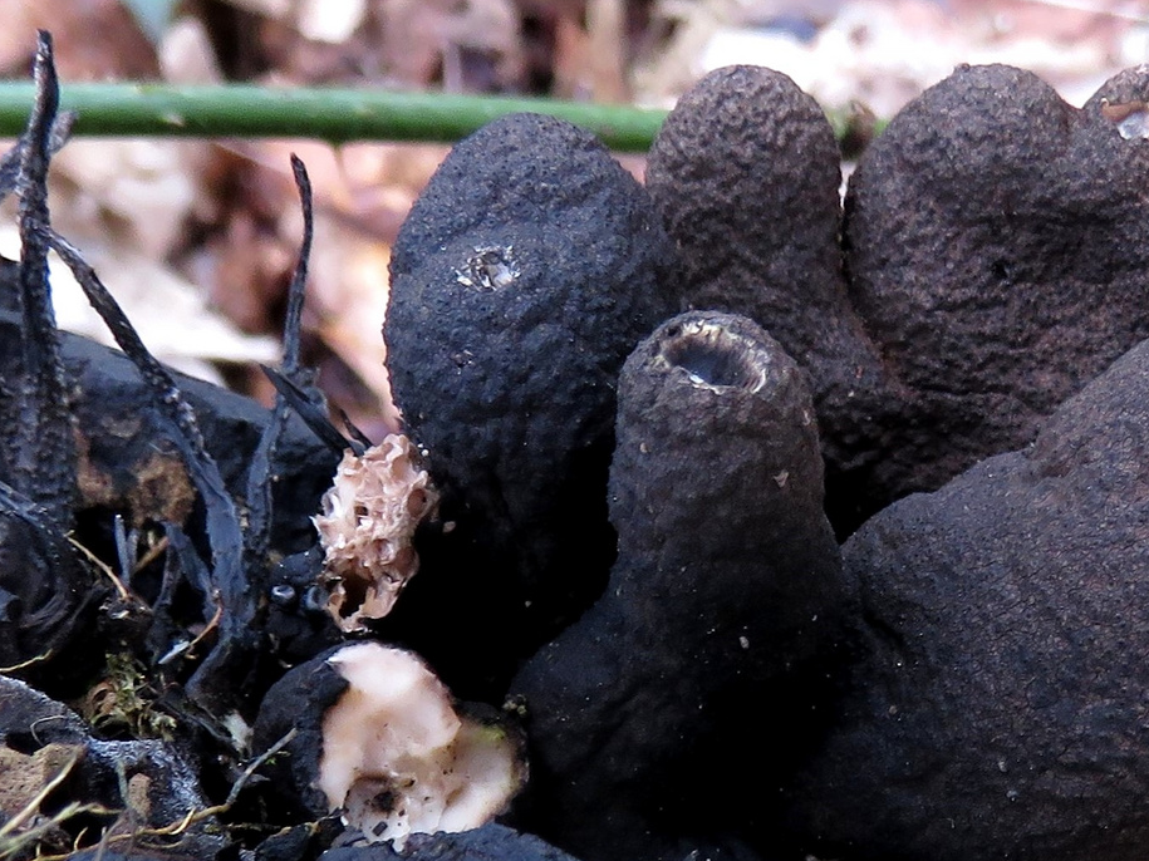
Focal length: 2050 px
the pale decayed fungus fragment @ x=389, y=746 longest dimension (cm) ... 1.7
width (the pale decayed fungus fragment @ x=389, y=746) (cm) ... 1.2
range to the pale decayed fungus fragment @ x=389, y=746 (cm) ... 13.1
